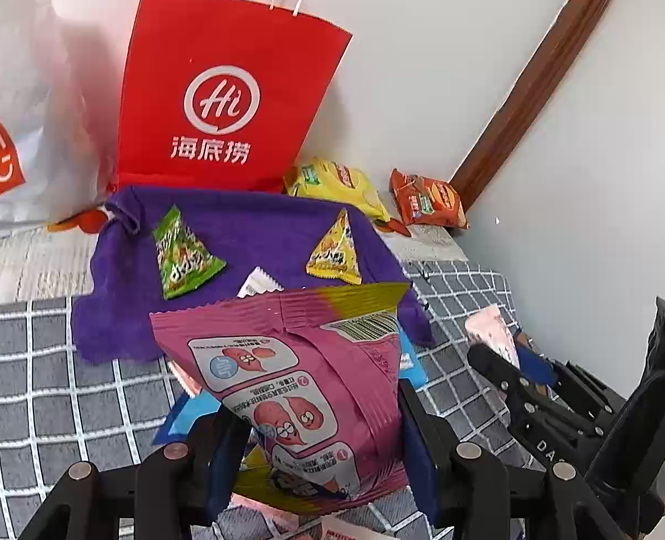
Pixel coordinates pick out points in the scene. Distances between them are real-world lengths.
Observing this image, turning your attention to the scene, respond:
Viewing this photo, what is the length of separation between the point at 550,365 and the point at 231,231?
367 mm

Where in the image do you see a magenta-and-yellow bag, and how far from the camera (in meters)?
(310, 390), 0.088 meters

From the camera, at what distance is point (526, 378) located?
17.7cm

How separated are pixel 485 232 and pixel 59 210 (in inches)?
31.26

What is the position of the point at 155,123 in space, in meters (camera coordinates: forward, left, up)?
(0.310, 0.191, 0.166)

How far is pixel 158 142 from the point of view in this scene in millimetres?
329

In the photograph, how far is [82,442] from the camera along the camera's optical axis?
0.579 ft

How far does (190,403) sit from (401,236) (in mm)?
442

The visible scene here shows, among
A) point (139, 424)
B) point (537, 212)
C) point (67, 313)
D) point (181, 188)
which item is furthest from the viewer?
point (537, 212)

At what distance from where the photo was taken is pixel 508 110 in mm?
597

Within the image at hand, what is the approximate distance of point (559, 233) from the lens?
0.563 meters

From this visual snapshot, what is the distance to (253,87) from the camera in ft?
1.068

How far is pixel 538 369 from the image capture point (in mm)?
210

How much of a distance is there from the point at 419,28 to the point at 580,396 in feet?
1.748

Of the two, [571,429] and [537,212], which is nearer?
[571,429]

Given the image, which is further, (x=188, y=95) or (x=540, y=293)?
(x=540, y=293)

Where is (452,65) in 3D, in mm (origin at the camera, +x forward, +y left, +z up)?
(498, -215, 372)

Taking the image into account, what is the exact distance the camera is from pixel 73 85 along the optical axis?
0.797 ft
